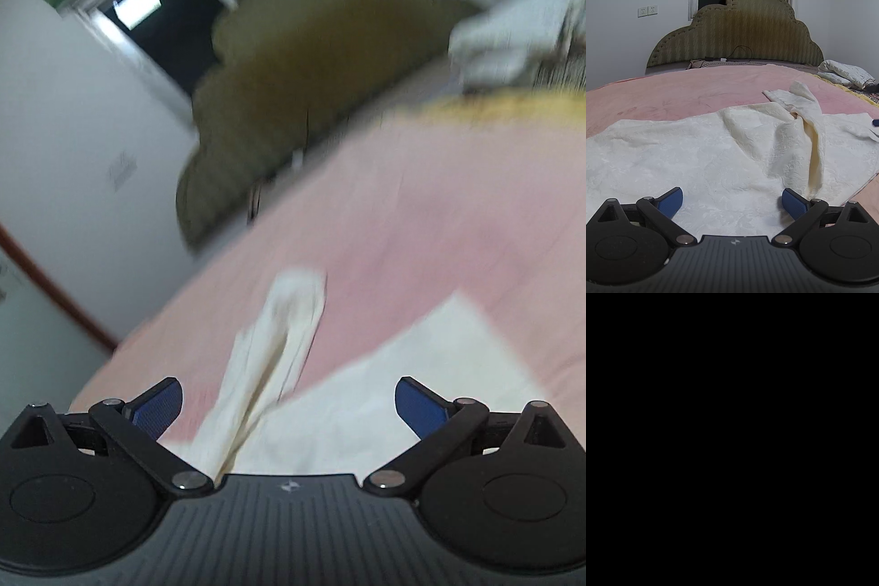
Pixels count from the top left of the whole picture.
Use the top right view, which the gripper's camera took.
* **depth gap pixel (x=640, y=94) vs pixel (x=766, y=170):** 0.212 m
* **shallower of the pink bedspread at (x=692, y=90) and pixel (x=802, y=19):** The pink bedspread at (x=692, y=90)
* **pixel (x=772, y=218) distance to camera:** 0.130 m
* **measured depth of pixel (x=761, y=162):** 0.182 m
